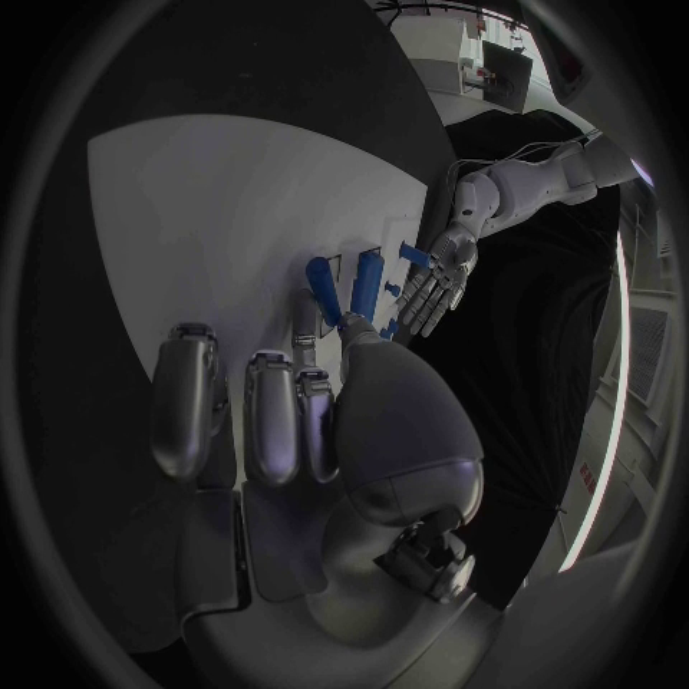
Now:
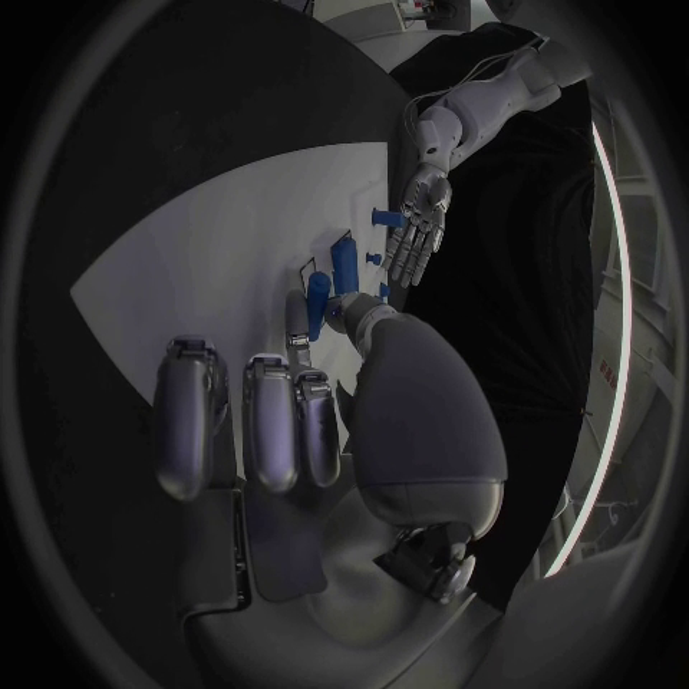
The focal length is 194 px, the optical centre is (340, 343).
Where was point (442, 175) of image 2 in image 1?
[472, 240]
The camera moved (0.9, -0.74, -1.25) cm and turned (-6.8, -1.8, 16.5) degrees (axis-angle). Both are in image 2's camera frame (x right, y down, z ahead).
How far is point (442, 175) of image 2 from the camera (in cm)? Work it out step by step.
Same point in image 1: (472, 240)
Lens distortion: too large to triangulate
Depth ≈ 27.6 cm
